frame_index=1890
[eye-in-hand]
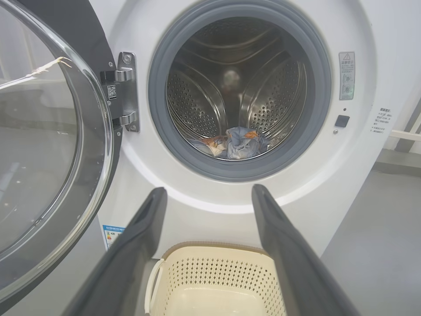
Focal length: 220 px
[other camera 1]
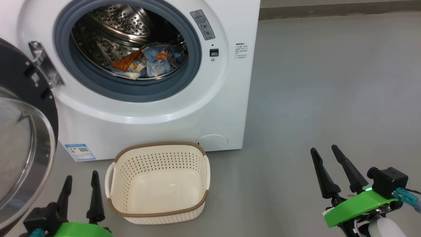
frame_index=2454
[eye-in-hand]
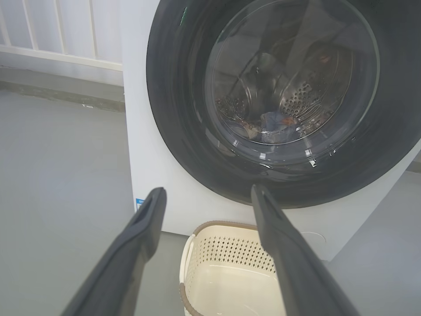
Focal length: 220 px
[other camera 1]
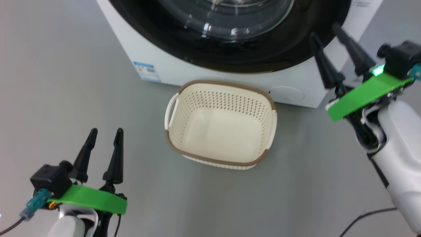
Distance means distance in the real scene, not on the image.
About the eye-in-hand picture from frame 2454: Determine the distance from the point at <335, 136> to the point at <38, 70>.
approximately 1522 mm
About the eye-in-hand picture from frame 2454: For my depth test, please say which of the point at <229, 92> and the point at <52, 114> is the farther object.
the point at <52, 114>
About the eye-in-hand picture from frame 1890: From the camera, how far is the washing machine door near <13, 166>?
approximately 209 mm
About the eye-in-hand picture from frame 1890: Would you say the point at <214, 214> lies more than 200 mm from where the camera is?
yes
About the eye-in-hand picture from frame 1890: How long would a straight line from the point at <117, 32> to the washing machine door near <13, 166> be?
approximately 221 mm
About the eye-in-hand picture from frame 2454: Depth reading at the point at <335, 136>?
approximately 403 mm
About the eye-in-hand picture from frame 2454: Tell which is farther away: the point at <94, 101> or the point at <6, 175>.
the point at <94, 101>
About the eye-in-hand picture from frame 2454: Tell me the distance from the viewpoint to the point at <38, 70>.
approximately 1186 mm
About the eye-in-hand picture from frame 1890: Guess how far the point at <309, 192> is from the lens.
approximately 441 mm
